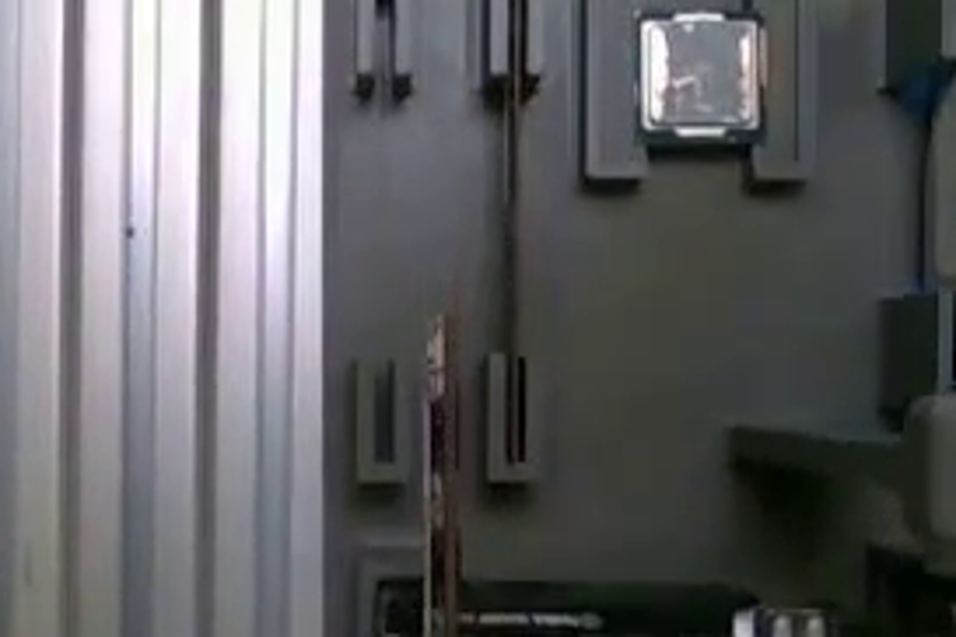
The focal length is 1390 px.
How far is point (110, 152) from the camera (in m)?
0.399
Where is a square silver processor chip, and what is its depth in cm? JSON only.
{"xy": [698, 57], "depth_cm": 38.1}
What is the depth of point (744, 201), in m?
0.395
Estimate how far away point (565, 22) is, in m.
0.389
